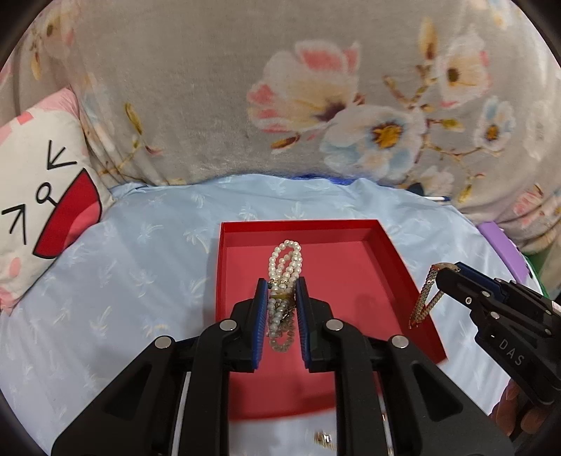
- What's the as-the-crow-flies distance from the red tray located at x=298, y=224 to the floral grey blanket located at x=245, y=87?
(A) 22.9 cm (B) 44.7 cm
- A
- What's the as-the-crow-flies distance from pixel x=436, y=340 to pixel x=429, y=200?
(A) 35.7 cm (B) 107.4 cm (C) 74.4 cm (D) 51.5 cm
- A
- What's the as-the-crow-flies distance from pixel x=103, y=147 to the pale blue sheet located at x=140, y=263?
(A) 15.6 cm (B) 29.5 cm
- B
